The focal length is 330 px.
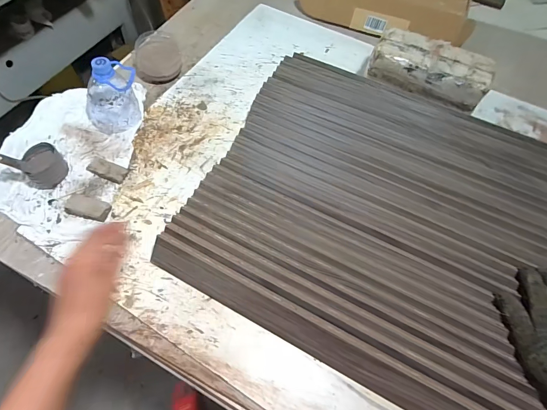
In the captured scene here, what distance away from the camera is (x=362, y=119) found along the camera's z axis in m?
0.681

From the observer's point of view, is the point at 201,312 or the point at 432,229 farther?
the point at 432,229

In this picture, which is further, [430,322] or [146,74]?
[146,74]

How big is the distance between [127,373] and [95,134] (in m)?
0.999

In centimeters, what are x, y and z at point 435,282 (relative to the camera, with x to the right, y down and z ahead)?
(23.4, 11.3, 50.5)

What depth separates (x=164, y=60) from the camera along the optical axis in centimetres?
71.6

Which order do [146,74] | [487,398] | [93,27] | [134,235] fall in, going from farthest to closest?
[93,27], [146,74], [134,235], [487,398]

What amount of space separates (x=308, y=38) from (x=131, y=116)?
1.679 ft

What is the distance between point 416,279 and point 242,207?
283 millimetres

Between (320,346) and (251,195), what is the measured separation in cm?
24.9

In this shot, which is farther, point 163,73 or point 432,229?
point 163,73

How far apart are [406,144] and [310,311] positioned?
1.291 ft

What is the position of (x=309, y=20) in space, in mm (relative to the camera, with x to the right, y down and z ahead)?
(101, -541, 945)

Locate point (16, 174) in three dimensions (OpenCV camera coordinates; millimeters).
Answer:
(-475, -57, 559)

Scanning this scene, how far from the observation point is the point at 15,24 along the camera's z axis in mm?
1271

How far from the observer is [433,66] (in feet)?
2.226

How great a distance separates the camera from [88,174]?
0.568 meters

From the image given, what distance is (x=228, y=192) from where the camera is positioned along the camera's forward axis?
546 mm

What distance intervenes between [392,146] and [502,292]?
30.4 centimetres

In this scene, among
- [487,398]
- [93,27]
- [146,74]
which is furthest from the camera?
[93,27]

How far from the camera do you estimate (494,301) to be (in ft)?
1.643

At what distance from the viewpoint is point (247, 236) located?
0.507 metres

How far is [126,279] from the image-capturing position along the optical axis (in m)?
0.494
